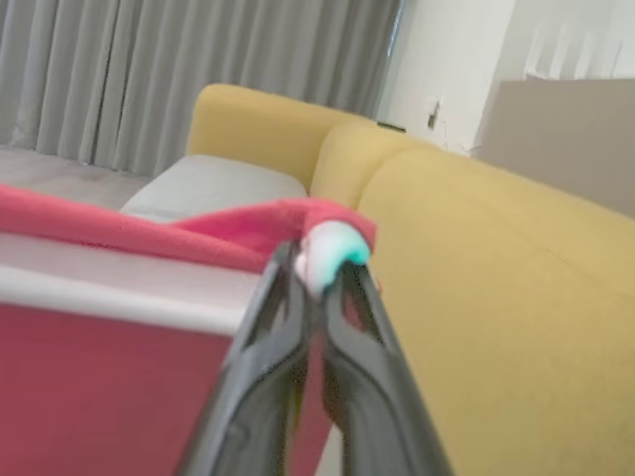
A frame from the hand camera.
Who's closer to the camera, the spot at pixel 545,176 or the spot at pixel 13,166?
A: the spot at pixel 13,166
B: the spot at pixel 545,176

B

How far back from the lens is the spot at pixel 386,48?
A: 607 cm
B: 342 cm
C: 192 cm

B

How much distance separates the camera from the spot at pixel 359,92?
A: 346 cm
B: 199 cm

A

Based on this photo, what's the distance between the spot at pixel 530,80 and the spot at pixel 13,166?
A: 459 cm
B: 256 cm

B

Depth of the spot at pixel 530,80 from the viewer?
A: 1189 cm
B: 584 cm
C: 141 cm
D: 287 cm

C

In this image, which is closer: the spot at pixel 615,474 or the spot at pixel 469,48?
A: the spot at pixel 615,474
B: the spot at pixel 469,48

A

